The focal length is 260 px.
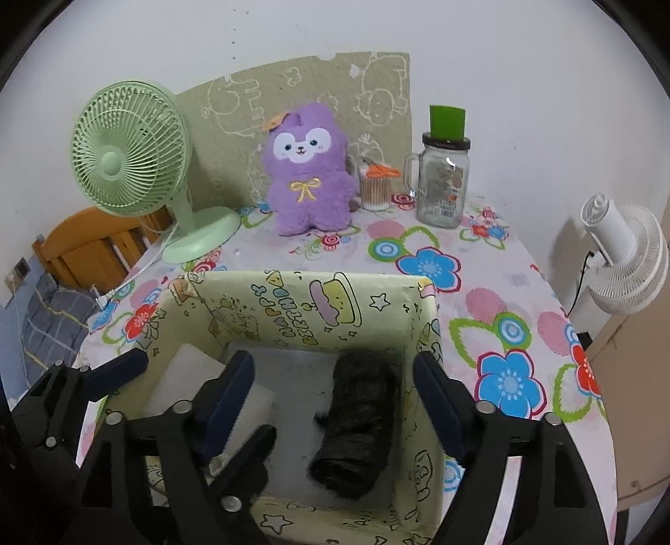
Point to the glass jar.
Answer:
(444, 185)

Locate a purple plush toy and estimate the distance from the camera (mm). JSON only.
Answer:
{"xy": [308, 172], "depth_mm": 343}

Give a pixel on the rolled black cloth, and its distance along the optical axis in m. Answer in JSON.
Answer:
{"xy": [356, 424], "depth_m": 0.151}

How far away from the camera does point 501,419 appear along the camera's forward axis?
60 millimetres

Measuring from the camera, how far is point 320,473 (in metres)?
0.132

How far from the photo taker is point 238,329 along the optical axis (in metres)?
0.217

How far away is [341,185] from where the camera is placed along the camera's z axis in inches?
14.17

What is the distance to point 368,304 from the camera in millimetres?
171

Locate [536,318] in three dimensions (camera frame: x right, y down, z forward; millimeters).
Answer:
(232, 36, 225)

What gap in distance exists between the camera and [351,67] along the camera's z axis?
312 mm

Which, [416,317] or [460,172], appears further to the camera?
[460,172]

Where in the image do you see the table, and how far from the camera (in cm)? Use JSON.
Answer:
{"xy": [494, 302], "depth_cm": 25.1}

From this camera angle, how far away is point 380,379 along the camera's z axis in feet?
0.576

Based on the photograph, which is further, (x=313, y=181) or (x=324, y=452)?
(x=313, y=181)

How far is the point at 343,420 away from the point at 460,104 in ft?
1.645

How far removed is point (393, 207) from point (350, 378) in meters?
0.335

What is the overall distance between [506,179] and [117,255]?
1.074 metres

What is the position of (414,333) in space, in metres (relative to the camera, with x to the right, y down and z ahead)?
(0.051, 0.029, 0.153)

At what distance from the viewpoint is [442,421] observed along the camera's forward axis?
0.075 metres

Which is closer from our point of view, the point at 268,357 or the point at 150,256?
the point at 268,357

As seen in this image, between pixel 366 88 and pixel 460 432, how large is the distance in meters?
0.470
